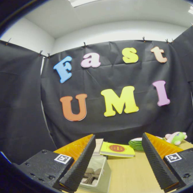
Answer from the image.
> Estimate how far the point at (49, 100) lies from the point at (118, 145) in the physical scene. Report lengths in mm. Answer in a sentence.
The segment joining the point at (118, 145) and the point at (49, 100) has a length of 1006 millimetres.
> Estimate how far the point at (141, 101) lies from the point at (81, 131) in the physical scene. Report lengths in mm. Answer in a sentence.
The segment joining the point at (81, 131) and the point at (141, 101) has a length of 764 millimetres.
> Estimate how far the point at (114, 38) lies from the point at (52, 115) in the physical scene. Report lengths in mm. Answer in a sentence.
The segment joining the point at (52, 115) and the point at (114, 38) has a length of 1459 millimetres.
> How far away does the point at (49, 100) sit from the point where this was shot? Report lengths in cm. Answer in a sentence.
Relative to the camera, the point at (49, 100) sits at a depth of 114.3 centimetres.
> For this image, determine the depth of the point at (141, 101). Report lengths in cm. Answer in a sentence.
The camera is separated from the point at (141, 101) by 92.2 centimetres.
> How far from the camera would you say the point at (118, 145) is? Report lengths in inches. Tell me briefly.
The depth of the point at (118, 145) is 27.7 inches.
